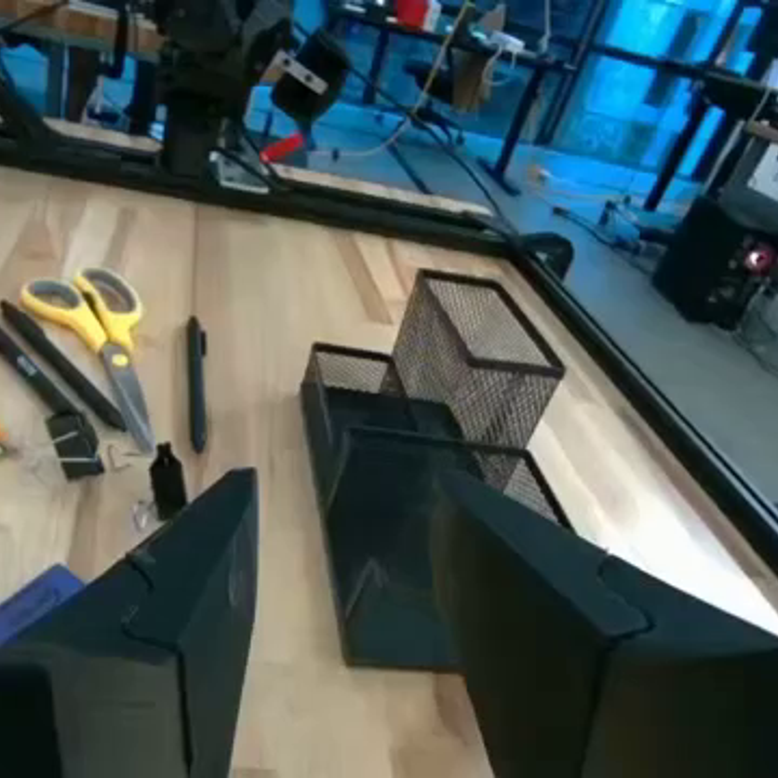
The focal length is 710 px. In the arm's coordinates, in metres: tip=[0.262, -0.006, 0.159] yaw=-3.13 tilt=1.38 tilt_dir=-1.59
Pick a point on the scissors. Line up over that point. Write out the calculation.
Scissors: pixel (94, 305)
Where the gripper would land: below the picture
Offset right in the picture ~ -0.120 m
Offset up in the picture ~ 0.351 m
Picture right, in the arm's axes = (cos(yaw), sin(yaw)) = (cos(-3.13), sin(-3.13)) = (-1.000, -0.012)
Picture up, in the arm's axes = (-sin(yaw), cos(yaw)) = (0.012, -1.000)
Move = offset right * picture right + offset up * picture up = -0.120 * (-1.000, -0.012) + 0.351 * (0.012, -1.000) = (0.124, -0.350) m
Target = tip + move = (0.262, -0.006) + (0.124, -0.350) = (0.386, -0.356) m
Length of the move = sqrt(0.124**2 + (-0.350)**2) = 0.371 m
Lined up before the move (within 0.02 m)? 0.371 >= 0.02, so no
